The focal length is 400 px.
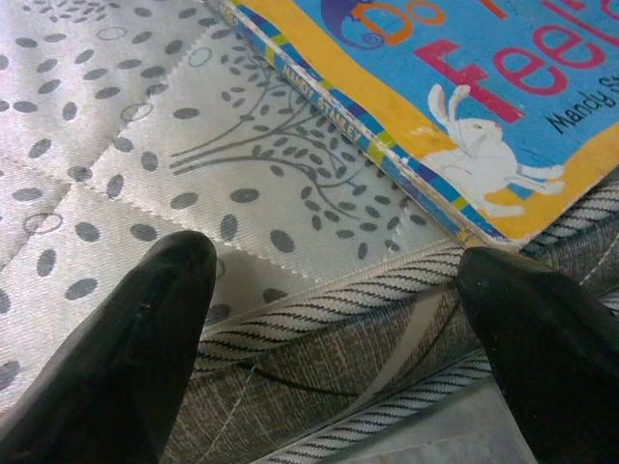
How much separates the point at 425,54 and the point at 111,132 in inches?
4.45

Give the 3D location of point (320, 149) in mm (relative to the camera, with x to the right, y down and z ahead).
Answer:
(4, -27, 129)

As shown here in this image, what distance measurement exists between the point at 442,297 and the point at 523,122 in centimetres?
6.4

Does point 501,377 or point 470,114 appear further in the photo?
point 470,114

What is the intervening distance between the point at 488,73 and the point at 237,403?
0.436 feet

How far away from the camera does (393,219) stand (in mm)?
116

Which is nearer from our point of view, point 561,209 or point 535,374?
point 535,374

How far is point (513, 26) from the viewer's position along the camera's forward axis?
0.148m

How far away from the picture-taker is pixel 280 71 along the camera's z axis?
0.145m

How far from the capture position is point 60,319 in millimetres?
105

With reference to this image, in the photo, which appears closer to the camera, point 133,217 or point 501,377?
point 501,377

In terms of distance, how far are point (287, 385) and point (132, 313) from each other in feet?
0.180

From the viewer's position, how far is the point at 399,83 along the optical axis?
132mm

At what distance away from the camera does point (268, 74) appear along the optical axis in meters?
0.146

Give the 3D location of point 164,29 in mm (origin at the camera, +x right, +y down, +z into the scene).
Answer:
(-59, -82, 159)

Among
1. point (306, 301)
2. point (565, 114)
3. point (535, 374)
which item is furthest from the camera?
point (565, 114)

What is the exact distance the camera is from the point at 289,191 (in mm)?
122

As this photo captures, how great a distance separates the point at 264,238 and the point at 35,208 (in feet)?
0.238

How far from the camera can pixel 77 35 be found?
0.159 m

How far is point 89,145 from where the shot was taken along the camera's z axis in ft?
0.434

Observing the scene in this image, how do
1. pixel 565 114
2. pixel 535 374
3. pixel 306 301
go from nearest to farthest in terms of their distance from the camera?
pixel 535 374 → pixel 306 301 → pixel 565 114

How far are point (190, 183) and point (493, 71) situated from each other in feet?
0.363

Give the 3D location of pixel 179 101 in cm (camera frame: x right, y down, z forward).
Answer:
(-4.7, -4.6, 14.1)
